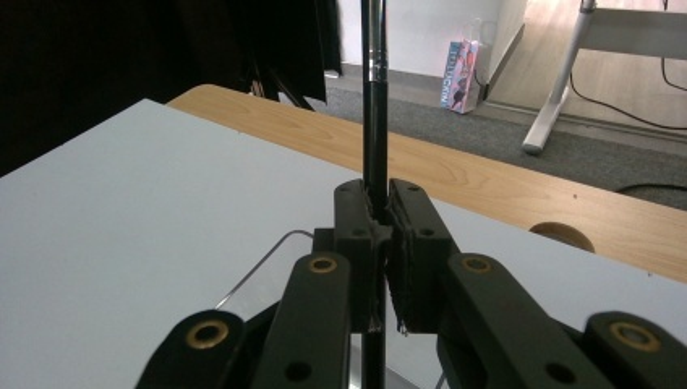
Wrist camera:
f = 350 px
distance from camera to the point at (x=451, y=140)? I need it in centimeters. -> 147.7
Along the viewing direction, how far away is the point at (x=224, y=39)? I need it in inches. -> 51.7
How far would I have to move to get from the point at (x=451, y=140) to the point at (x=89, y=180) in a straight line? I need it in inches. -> 52.8
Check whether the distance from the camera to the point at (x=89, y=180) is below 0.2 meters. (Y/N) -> N
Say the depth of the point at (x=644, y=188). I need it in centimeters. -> 119.4
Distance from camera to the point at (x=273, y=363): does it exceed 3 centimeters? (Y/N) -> Y
